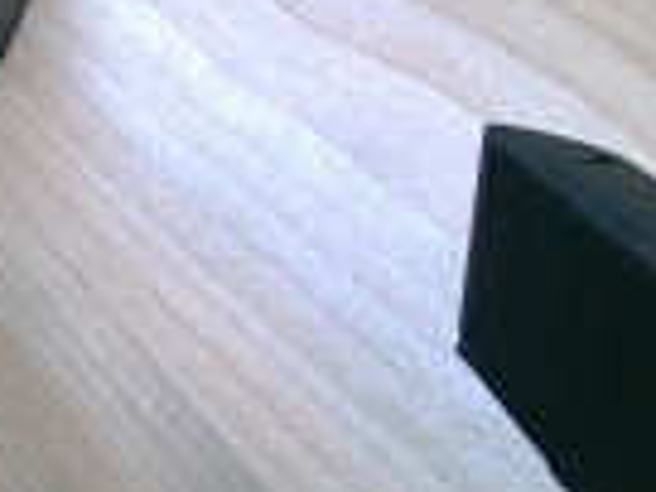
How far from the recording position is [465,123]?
170 mm

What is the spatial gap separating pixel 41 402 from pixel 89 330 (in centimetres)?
1.2

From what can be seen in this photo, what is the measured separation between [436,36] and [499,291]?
0.275 feet

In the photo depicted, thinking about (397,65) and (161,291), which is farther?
(397,65)

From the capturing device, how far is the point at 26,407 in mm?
142

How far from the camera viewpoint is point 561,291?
0.094 metres

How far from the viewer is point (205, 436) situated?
0.144m

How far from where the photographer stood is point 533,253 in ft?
0.318

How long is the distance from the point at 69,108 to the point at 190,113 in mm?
19

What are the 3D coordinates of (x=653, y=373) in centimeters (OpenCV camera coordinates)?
(2.2, 0.9, 8.4)

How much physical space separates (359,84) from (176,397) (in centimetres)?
5.9

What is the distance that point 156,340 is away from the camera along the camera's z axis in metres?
0.149

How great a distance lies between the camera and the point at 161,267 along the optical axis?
0.503 feet

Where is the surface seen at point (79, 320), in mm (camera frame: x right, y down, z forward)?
(-35, 11, 148)

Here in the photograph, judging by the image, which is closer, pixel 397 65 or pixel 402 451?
pixel 402 451

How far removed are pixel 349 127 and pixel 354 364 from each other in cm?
3.8

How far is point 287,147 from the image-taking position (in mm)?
165

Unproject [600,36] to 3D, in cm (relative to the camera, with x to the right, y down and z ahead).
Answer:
(4.2, -3.4, 18.1)

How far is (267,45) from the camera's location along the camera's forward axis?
17.3 centimetres
